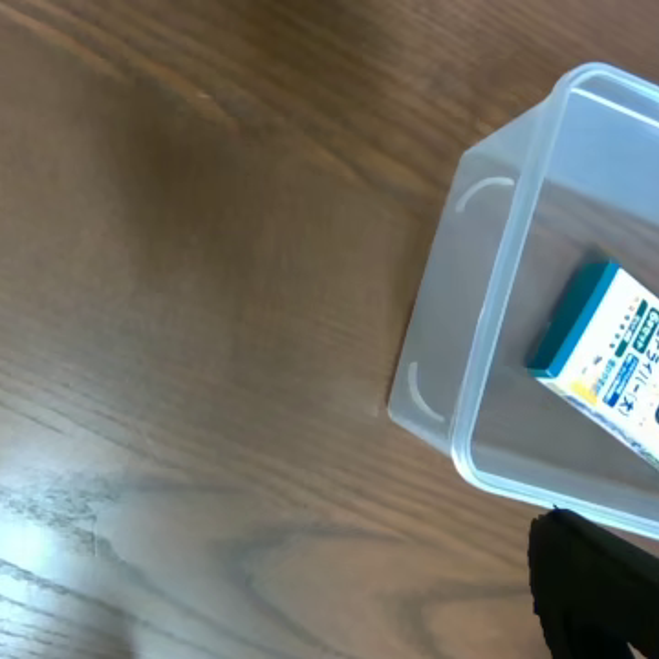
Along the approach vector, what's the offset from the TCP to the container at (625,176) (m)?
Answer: About 0.264 m.
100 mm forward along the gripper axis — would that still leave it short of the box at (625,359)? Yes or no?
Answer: Yes.
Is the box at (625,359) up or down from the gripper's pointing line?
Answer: Down.
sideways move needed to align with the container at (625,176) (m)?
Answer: Right: 0.210 m.
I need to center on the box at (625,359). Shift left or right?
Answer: Right.
